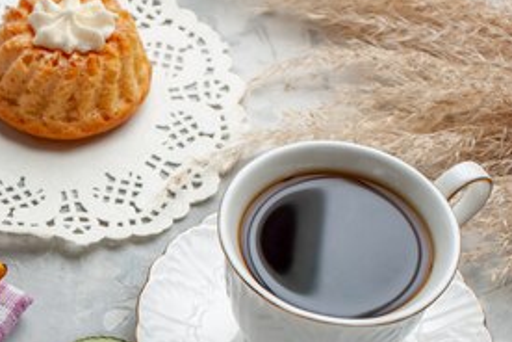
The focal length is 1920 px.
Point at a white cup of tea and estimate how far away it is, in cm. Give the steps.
Pixel: (338, 255)
Edges: (245, 337), (468, 162)
Apparent size = √((468 - 245)² + (337 - 162)²) = 283 px
Physical size ≈ 10.7 cm
Distance = focal length × physical size / apparent size = 1920 × 10.7 / 283 = 72.6 cm
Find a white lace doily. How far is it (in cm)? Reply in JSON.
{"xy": [32, 168], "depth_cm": 86.8}
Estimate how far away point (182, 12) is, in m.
0.929
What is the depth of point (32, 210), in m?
0.851
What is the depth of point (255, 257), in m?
0.732
